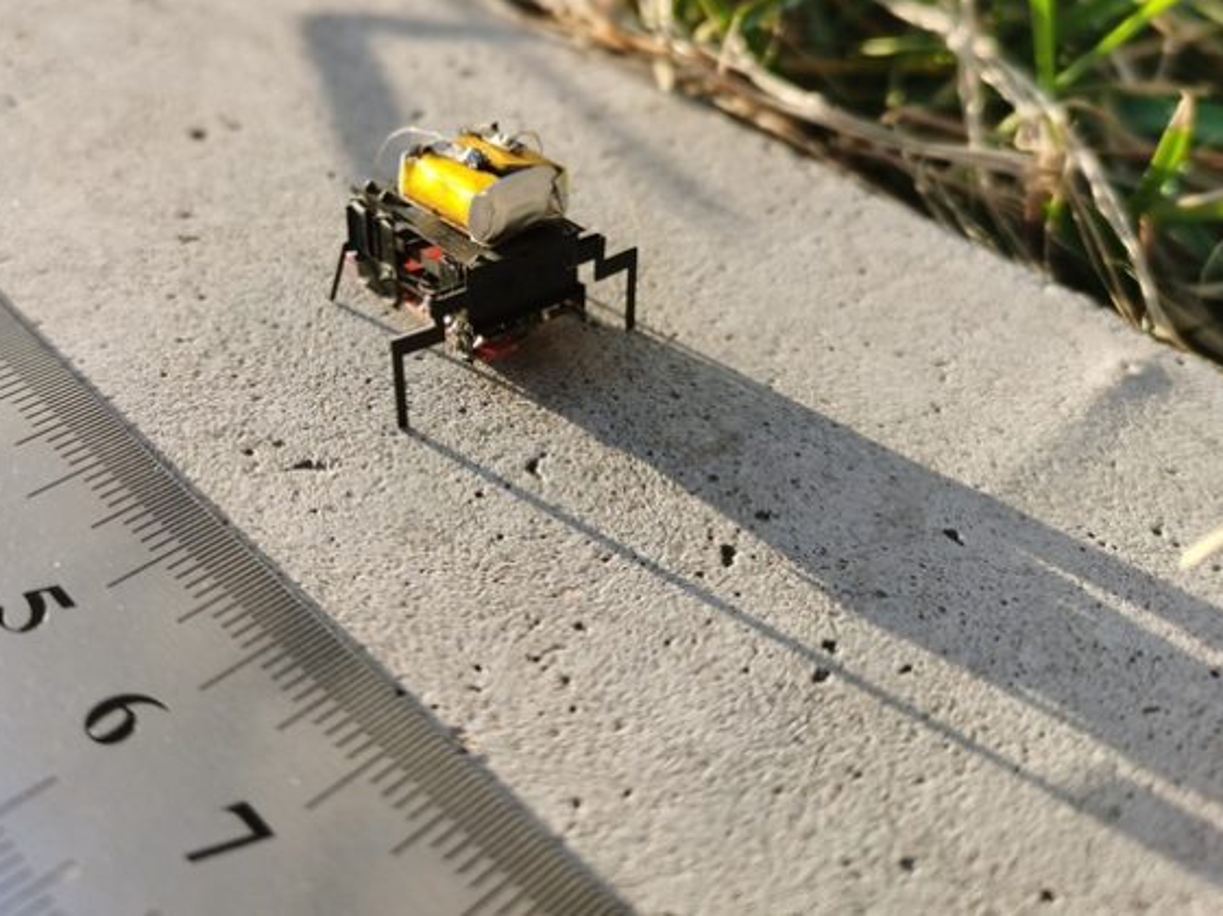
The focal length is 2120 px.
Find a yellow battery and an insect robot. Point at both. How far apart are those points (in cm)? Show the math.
Yellow battery: at (482, 186), depth ~ 14.8 cm
Insect robot: at (471, 243), depth ~ 15.0 cm
Difference across the image ~ 0.4 cm
Depth difference = 15.0 - 14.8 = 0.2 cm
Total distance = sqrt(difference across the image**2 + depth difference**2) = sqrt(0.4**2 + 0.2**2) = 0.4 cm
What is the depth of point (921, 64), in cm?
19.3
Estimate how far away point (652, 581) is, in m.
0.142
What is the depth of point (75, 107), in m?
0.186
